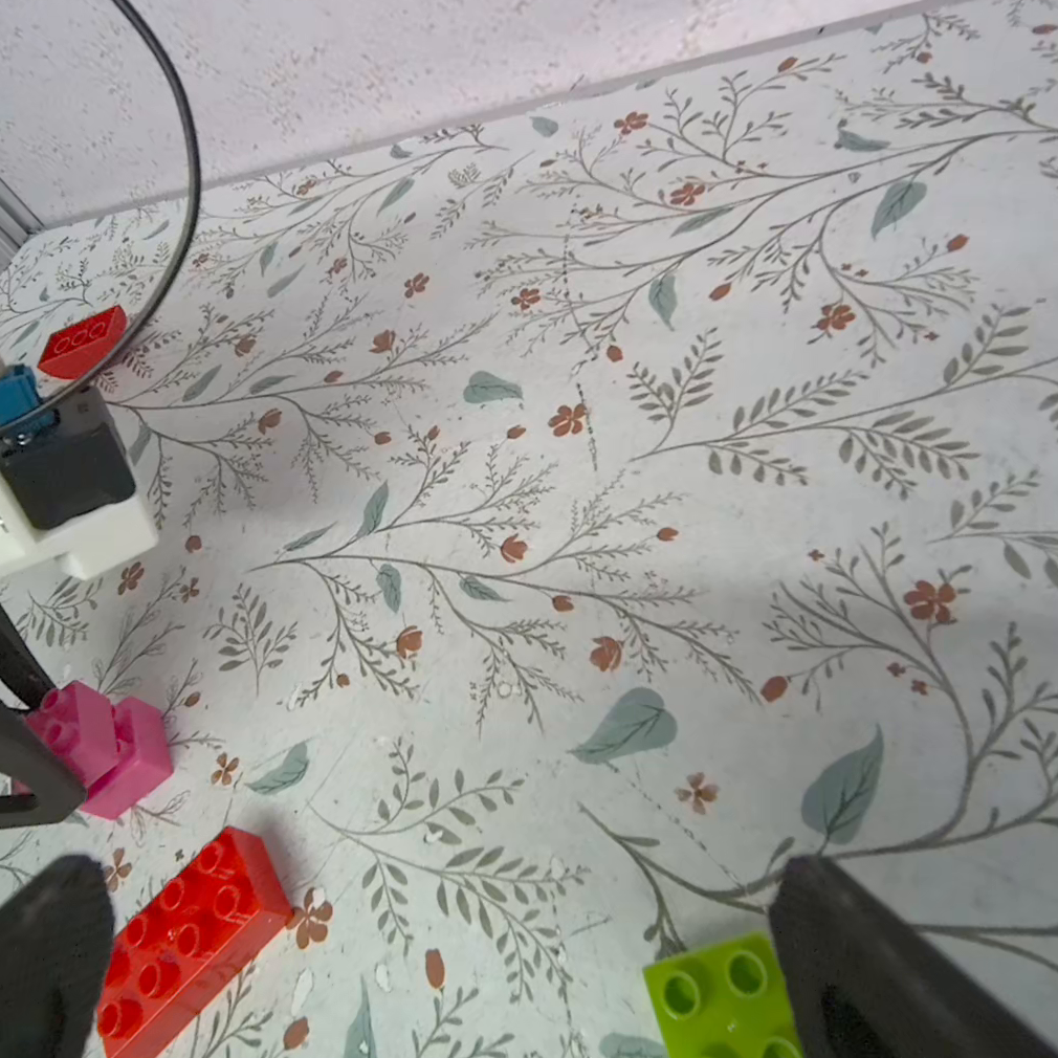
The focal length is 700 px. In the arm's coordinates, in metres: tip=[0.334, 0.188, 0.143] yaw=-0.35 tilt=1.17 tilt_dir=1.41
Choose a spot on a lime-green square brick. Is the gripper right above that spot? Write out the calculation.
Lime-green square brick: pixel (730, 1028)
Spot straight below the gripper: (647, 998)
Offset right in the image: about 0.022 m
Offset up in the image: about -0.008 m
Image right, in the arm's axes = (cos(yaw), sin(yaw)) = (cos(-0.35), sin(-0.35)) = (0.939, -0.343)
Image up, in the arm's axes = (-sin(yaw), cos(yaw)) = (0.343, 0.939)
Move = offset right * image right + offset up * image up = 0.022 * (0.939, -0.343) + (-0.008) * (0.343, 0.939) = (0.018, -0.015) m
Target = tip + move = (0.334, 0.188) + (0.018, -0.015) = (0.352, 0.173) m
Distance to move = sqrt(0.018^2 + (-0.015)^2) = 0.023 m
Lined up (within 0.02 m)? 0.023 >= 0.02, so no
